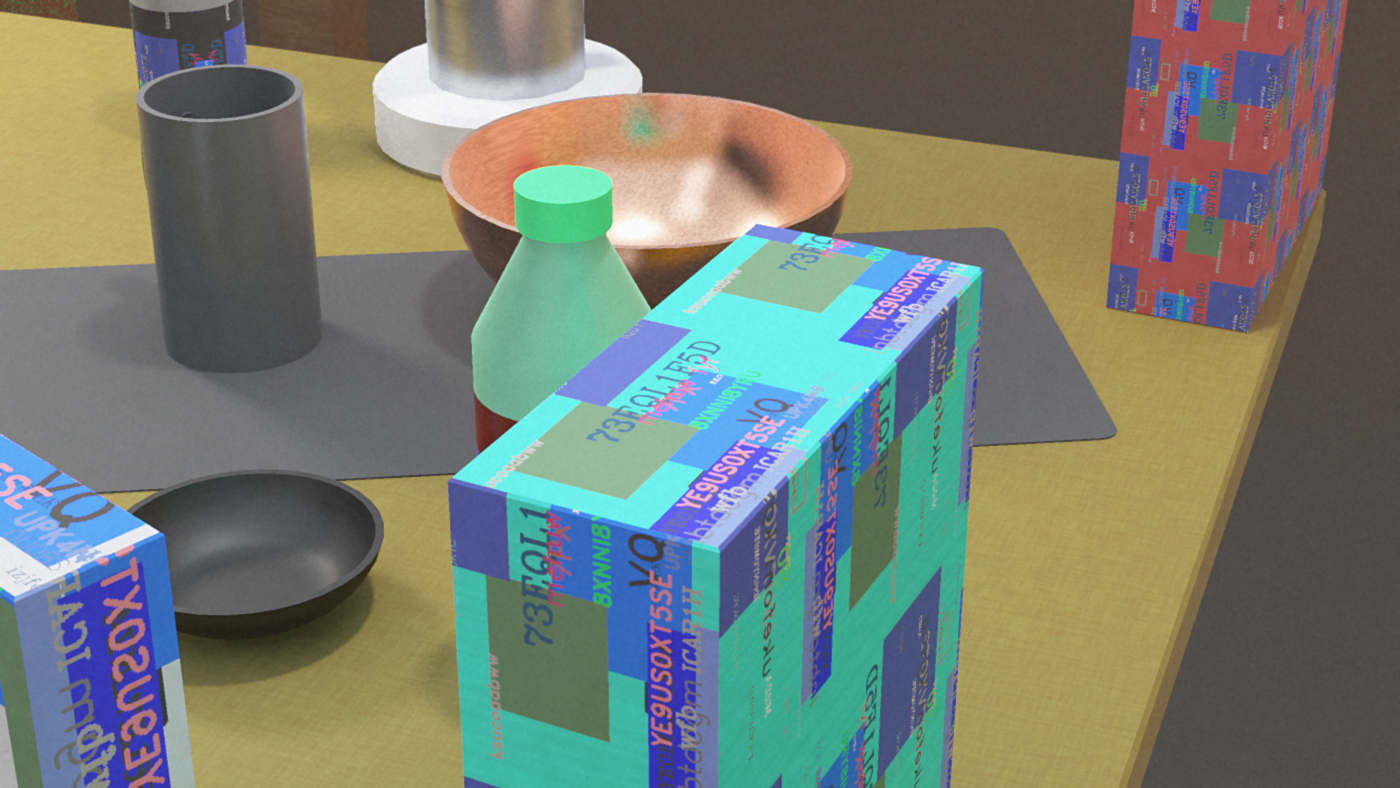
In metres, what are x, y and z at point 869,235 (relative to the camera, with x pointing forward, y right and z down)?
(1.090, 0.079, -0.074)

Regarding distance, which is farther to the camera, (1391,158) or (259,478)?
(1391,158)

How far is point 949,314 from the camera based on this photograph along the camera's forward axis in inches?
22.86

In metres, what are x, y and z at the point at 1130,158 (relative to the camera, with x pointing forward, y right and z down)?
(0.988, 0.183, -0.100)

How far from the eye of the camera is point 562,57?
1154 millimetres

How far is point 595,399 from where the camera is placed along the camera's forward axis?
53.4cm

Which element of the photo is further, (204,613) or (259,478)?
(259,478)

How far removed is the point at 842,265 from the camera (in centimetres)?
60.0

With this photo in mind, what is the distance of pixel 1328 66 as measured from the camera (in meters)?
1.08

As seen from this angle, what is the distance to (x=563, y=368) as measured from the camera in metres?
0.71

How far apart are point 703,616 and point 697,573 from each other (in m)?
0.01

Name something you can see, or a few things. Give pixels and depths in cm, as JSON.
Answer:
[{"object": "mug", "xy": [231, 216], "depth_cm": 93.1}]

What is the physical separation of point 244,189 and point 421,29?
274.3 centimetres

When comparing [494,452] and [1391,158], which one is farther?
[1391,158]

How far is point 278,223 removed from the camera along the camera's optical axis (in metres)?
0.94

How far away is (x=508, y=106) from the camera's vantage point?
3.751 ft

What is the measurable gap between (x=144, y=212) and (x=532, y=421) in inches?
25.16

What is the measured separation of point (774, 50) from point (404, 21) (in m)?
0.59
